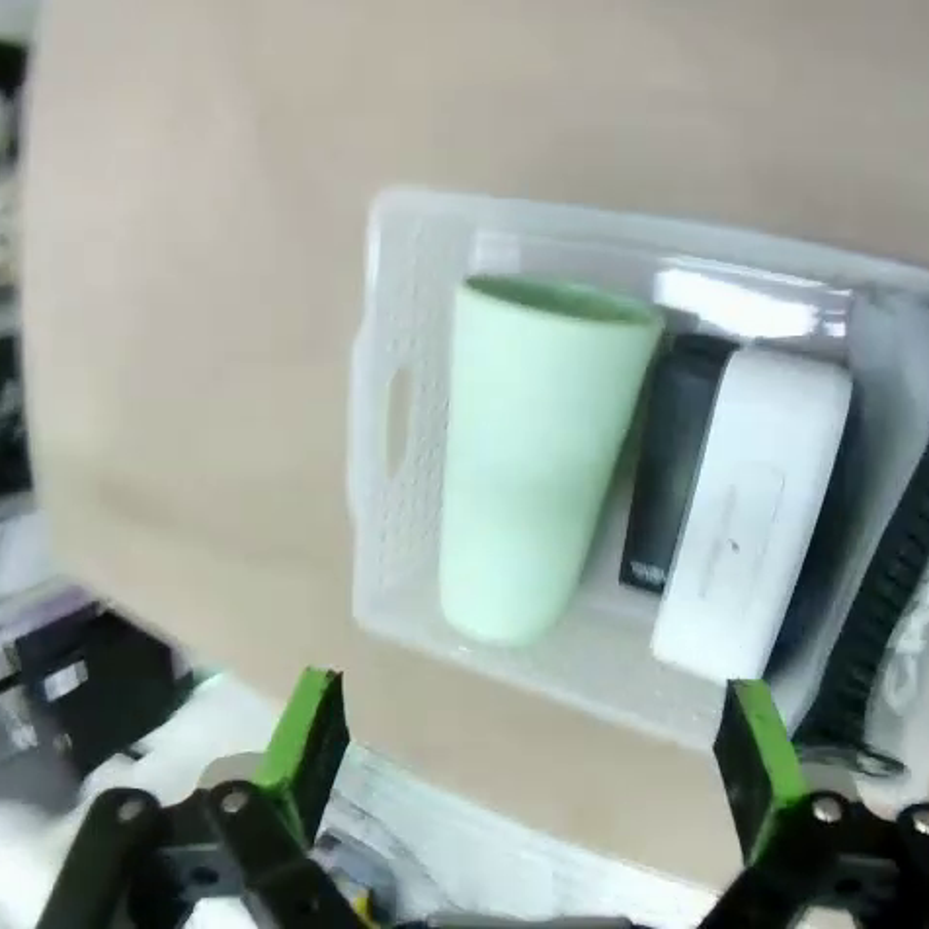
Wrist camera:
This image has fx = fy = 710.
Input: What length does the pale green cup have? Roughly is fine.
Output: 17 cm.
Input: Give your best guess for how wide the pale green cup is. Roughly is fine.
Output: 7 cm.
